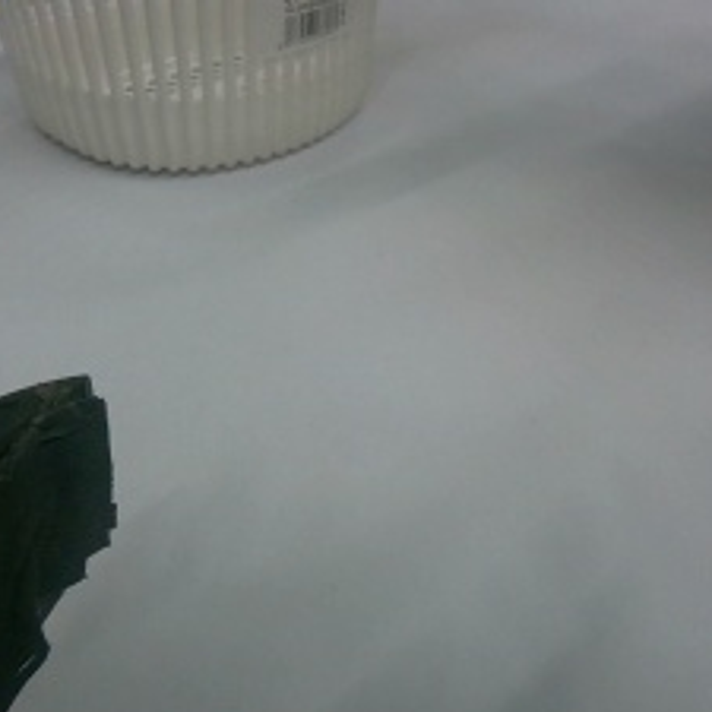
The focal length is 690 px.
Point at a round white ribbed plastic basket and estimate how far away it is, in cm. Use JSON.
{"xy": [181, 87], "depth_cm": 23.7}
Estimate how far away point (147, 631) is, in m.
0.14
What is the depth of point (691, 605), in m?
0.16
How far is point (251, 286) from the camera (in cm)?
22.5
